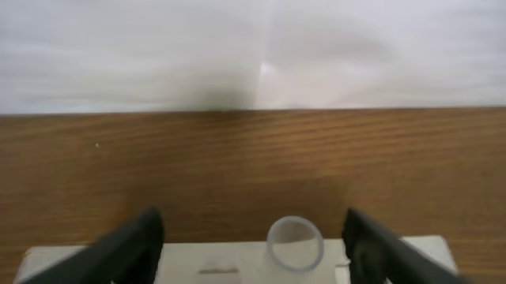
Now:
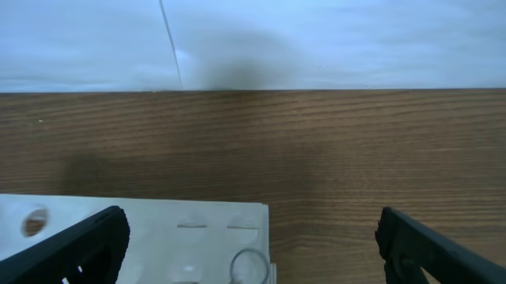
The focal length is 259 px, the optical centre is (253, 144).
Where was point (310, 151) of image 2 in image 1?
[412, 178]
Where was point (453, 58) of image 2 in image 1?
out of view
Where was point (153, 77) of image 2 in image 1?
[226, 95]
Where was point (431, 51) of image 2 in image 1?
out of view
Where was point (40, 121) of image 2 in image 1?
[97, 145]
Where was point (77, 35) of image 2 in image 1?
[155, 46]
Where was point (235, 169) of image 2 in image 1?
[330, 201]
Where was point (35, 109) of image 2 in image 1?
[91, 132]
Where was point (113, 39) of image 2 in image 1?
[195, 50]
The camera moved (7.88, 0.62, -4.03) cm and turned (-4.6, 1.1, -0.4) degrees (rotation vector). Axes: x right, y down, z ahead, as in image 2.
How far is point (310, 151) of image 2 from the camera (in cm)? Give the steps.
Match in image 1: (412, 178)
Lens distortion: small
With the camera's turn undone = (412, 178) rotated by (4.6, -1.1, 0.4) degrees = (404, 158)
Parallax in x = 404 - 310 = 94 px
Pixels from centre = 404 - 253 = 151 px
Depth = (focal length · move right - pixels from centre · move ahead) / parallax = (259 · 7.88 - 151 · (-4.03)) / 94 = (2040.92 - (-608.53)) / 94 = 2649.45 / 94 = 28.2 cm
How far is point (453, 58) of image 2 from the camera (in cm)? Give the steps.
Match in image 1: out of view, so can't triangulate
Estimated depth ≈ 28.2 cm
